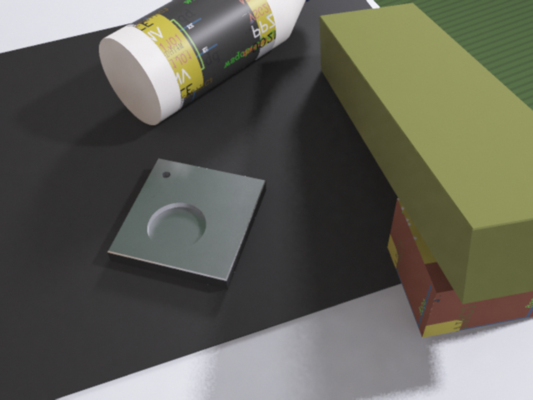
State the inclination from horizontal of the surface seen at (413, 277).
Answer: 90 degrees.
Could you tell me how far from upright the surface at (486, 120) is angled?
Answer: 75 degrees.
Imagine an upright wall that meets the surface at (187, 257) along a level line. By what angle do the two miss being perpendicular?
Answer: 0 degrees.
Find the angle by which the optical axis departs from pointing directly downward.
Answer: 40 degrees.
